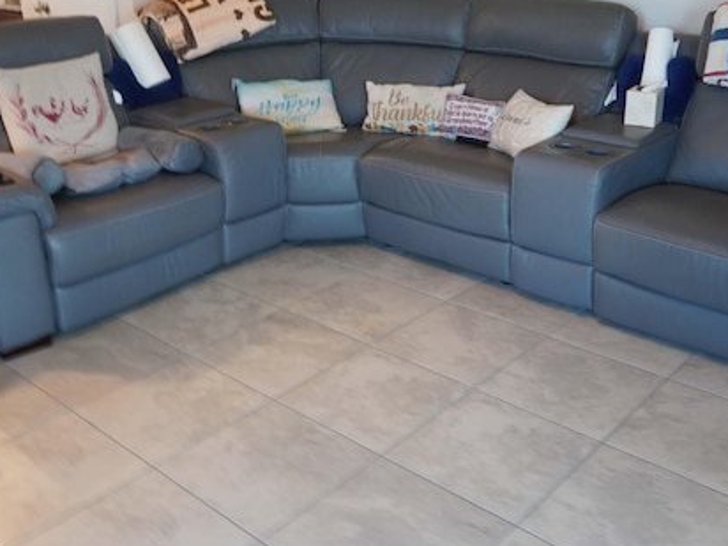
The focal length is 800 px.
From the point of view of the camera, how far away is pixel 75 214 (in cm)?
272

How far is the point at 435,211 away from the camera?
10.3 feet

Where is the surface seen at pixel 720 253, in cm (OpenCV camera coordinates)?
(106, -6, 237)

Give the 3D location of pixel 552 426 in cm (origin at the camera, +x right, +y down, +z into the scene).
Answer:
(53, 43, 228)

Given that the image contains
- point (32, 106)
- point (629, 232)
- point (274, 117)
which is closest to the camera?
point (629, 232)

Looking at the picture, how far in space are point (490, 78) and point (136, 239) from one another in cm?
169

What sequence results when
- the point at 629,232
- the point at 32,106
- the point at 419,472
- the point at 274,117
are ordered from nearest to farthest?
the point at 419,472
the point at 629,232
the point at 32,106
the point at 274,117

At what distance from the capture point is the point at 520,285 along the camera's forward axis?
2.99 meters

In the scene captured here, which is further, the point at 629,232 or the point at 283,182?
the point at 283,182

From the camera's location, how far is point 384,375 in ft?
8.35

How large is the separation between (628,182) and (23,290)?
206 centimetres

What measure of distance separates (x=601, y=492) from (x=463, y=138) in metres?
1.79

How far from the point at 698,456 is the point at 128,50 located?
2.74m

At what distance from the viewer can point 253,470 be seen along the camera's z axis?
7.04 feet

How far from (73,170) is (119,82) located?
2.34 ft

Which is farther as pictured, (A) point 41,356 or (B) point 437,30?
(B) point 437,30

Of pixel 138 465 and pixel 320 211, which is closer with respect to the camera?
pixel 138 465

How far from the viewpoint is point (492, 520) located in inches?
76.8

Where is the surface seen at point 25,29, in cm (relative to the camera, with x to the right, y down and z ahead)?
(-132, -95, 312)

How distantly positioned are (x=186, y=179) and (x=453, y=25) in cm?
147

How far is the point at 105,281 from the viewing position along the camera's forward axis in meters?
2.83

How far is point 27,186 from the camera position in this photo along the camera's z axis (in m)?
2.55

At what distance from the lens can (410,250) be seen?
10.9 feet
